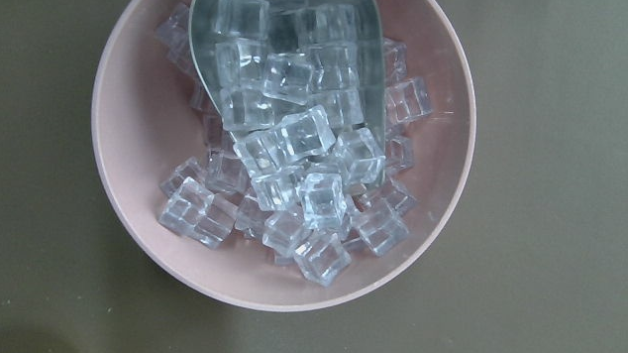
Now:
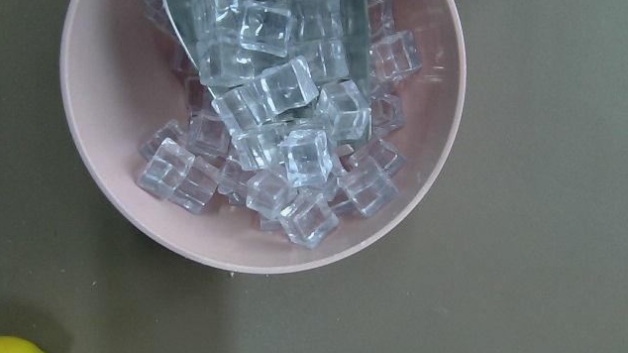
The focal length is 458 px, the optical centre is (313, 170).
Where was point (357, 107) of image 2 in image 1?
[371, 154]
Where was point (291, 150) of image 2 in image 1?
[308, 194]
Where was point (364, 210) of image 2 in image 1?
[375, 249]
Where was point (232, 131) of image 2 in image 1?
[251, 173]
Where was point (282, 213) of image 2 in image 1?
[297, 251]
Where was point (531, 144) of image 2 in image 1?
[535, 182]
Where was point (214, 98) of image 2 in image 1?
[235, 142]
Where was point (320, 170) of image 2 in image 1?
[335, 212]
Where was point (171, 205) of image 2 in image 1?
[190, 241]
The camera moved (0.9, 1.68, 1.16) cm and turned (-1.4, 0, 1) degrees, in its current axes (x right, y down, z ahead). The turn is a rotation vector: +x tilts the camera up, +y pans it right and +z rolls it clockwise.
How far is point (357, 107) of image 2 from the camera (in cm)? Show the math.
Match in image 1: (371, 154)
Lens distortion: small
Corrected for the turn = (371, 154) rotated by (1.4, 0, -1) degrees = (371, 142)
Parallax in y = 142 - 107 = 35 px
Pixels from centre = 142 - 170 = -28 px
Depth = (focal length * move down - pixels from centre * move ahead) / parallax = (458 * 1.68 - (-28) * 1.16) / 35 = (769.44 - (-32.48)) / 35 = 801.92 / 35 = 22.9 cm
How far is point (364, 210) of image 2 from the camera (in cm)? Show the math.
Match in image 1: (375, 249)
Lens distortion: small
Corrected for the turn = (375, 249) rotated by (1.4, 0, -1) degrees = (376, 236)
Parallax in y = 236 - 210 = 26 px
Pixels from centre = 236 - 170 = 66 px
Depth = (focal length * move down - pixels from centre * move ahead) / parallax = (458 * 1.68 - 66 * 1.16) / 26 = (769.44 - 76.56) / 26 = 692.88 / 26 = 26.6 cm
